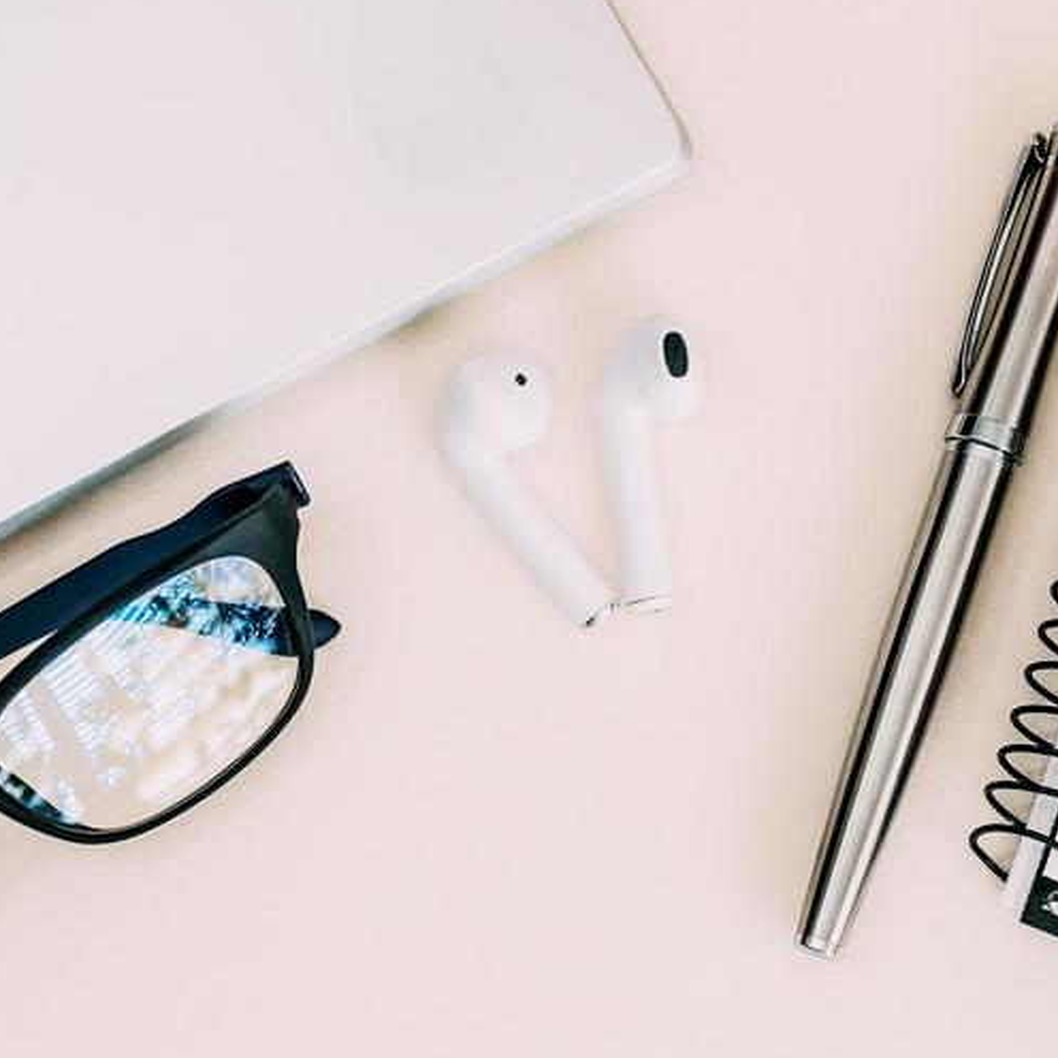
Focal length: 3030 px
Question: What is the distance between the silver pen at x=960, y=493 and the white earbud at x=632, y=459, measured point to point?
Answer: 2 inches.

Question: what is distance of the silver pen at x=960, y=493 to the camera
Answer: 17 inches.

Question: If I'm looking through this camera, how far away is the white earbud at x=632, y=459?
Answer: 18 inches.

